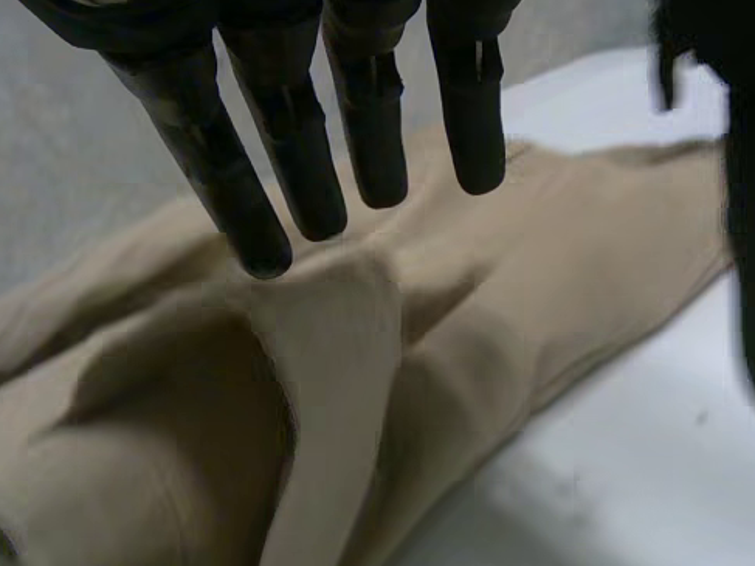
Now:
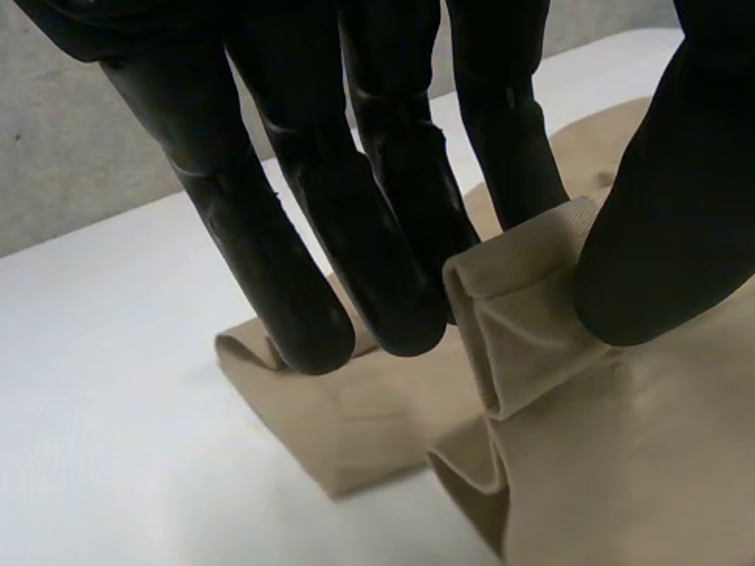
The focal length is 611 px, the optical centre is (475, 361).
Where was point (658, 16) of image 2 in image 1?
[622, 38]
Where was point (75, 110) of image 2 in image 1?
[12, 173]
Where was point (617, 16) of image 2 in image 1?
[576, 43]
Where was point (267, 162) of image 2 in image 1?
hidden
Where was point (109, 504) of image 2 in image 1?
out of view
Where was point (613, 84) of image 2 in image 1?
[565, 105]
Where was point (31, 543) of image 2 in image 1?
out of view
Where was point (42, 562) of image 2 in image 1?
out of view
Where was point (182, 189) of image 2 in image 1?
hidden
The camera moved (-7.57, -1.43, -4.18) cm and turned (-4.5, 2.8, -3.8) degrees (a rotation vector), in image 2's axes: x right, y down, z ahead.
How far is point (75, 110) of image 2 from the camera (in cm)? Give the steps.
Same point in image 1: (12, 173)
Lens distortion: small
Without the rotation = (12, 173) rotated by (4.5, -2.8, 3.8) degrees = (-36, 76)
Disparity in x = -36 - 75 = -111 px
Pixels from centre = -36 - 475 = -511 px
Depth = (focal length · move right - pixels from centre · move ahead) / disparity = (611 · (-7.57) - (-511) · (-4.18)) / (-111) = (-4625.27 - 2135.98) / (-111) = -6761.25 / (-111) = 60.9 cm
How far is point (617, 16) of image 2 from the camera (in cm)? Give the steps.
Same point in image 1: (576, 43)
Lens distortion: small
Without the rotation = (576, 43) rotated by (4.5, -2.8, 3.8) degrees = (573, -11)
Disparity in x = 573 - 617 = -44 px
Pixels from centre = 573 - 475 = 98 px
Depth = (focal length · move right - pixels from centre · move ahead) / disparity = (611 · (-7.57) - 98 · (-4.18)) / (-44) = (-4625.27 - (-409.64)) / (-44) = -4215.63 / (-44) = 95.8 cm
